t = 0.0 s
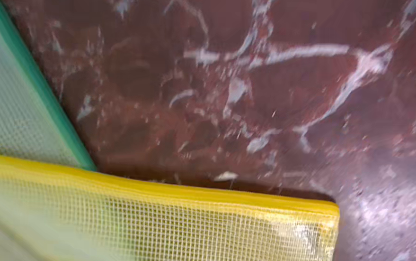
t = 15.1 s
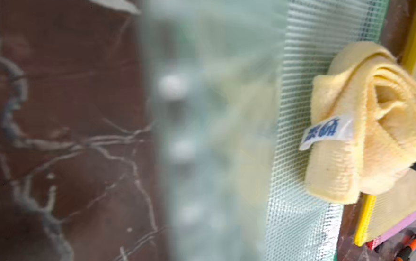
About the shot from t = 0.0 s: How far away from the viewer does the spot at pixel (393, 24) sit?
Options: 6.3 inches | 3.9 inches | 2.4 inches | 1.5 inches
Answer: 6.3 inches
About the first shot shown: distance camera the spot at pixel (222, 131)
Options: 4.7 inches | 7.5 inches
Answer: 7.5 inches
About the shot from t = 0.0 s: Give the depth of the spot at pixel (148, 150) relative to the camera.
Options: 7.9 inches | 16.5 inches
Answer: 7.9 inches
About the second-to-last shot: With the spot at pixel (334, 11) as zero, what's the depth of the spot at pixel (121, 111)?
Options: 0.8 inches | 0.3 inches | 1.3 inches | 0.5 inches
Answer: 1.3 inches
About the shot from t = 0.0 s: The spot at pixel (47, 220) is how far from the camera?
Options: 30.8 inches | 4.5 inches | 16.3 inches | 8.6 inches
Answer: 8.6 inches
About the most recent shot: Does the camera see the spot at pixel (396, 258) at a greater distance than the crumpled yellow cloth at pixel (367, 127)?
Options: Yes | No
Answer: Yes
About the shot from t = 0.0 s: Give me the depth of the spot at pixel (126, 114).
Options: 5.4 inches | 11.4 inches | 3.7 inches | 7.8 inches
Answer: 7.8 inches
